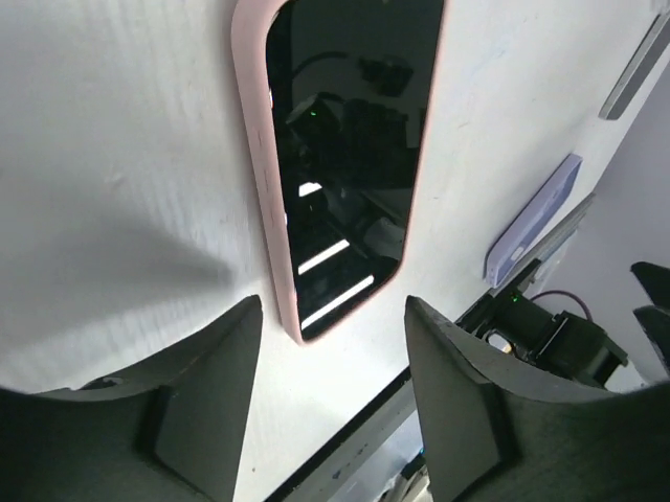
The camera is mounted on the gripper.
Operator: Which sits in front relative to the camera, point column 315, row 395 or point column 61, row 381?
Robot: Point column 61, row 381.
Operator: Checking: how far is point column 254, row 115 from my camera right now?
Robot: 10.7 cm.
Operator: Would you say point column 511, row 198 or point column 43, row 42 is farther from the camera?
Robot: Point column 511, row 198.
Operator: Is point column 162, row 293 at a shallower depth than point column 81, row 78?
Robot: No.
